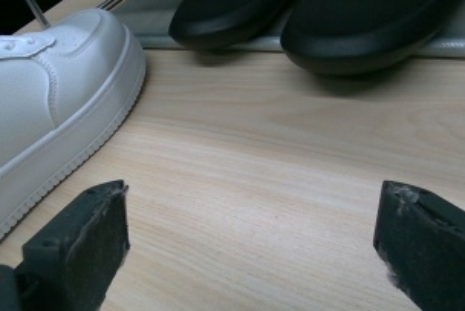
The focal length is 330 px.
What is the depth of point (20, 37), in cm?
22.3
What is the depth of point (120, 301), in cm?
15.3
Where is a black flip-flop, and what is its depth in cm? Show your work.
Location: (354, 32)
Edge pixels: (282, 33), (436, 33)
Size in pixels = 436 - 282 = 154 px
Actual size: about 8.3 cm
Depth = focal length * actual size / size in pixels = 330 * 8.3 / 154 = 17.8 cm
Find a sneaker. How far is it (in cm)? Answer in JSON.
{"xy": [16, 103], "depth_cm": 19.4}
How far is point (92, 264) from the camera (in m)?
0.075
